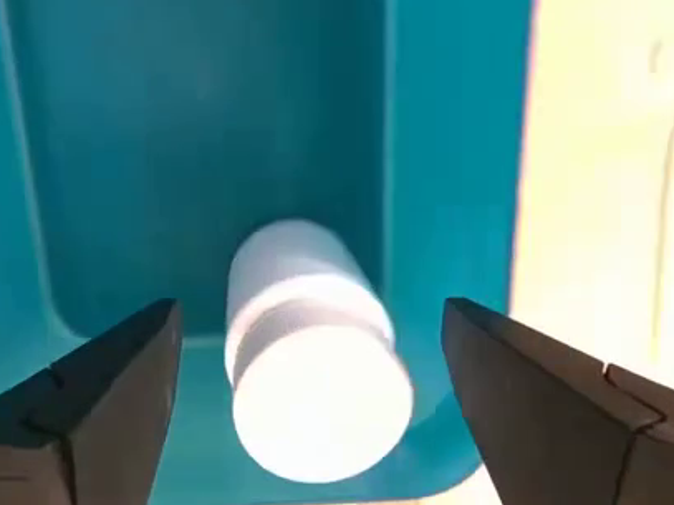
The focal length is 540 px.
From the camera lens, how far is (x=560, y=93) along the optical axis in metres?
0.171

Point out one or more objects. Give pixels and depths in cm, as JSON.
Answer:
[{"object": "pill bottle", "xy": [308, 355], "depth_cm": 10.4}]

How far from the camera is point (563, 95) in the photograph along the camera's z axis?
171 millimetres

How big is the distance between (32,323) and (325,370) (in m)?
0.103

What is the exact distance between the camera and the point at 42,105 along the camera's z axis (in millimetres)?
146

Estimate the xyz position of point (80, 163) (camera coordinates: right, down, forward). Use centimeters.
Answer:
(-7.7, -2.7, 15.2)

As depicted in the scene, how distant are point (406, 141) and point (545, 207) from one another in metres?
0.052

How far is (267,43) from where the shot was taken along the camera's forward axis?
15.1 cm

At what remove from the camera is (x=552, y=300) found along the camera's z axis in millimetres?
192

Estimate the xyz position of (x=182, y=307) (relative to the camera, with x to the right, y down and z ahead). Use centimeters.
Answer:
(-5.0, 1.8, 17.1)

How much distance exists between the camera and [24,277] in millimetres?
151

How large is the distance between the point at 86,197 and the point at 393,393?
10.8 cm

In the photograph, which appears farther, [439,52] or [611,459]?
[439,52]

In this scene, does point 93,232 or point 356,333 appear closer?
point 356,333

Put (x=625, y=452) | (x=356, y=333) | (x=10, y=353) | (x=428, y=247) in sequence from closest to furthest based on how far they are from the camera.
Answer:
(x=625, y=452) < (x=356, y=333) < (x=10, y=353) < (x=428, y=247)

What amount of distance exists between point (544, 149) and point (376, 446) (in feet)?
0.365

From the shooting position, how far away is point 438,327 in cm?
17.9

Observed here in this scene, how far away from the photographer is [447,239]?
0.172 metres
